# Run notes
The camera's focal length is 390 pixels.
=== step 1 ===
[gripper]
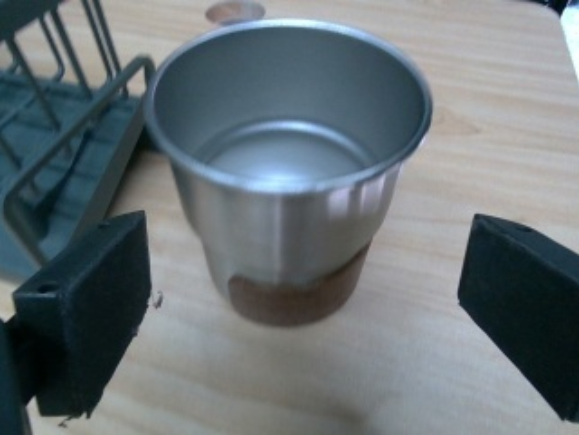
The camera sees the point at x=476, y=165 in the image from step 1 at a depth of 21.2 centimetres.
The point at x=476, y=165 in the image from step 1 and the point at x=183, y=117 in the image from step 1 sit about 15.7 centimetres from each other.
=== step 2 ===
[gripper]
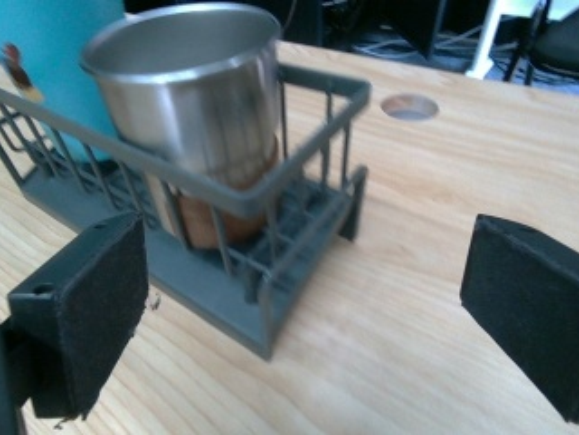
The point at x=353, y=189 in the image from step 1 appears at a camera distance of 8.9 centimetres.
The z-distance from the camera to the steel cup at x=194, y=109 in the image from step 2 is 13.1 centimetres.
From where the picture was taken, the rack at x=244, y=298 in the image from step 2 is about 19.4 centimetres away.
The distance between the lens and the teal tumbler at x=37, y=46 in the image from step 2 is 18.1 centimetres.
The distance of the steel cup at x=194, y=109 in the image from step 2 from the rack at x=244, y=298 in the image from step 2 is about 9.9 centimetres.
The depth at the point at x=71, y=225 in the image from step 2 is 25.4 centimetres.
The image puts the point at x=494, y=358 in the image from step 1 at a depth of 14.9 centimetres.
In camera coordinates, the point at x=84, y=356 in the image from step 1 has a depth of 6.2 centimetres.
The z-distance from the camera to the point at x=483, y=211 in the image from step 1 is 19.2 centimetres.
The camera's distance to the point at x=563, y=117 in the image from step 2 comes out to 33.8 centimetres.
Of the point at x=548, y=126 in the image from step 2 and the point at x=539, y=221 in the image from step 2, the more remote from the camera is the point at x=548, y=126 in the image from step 2.
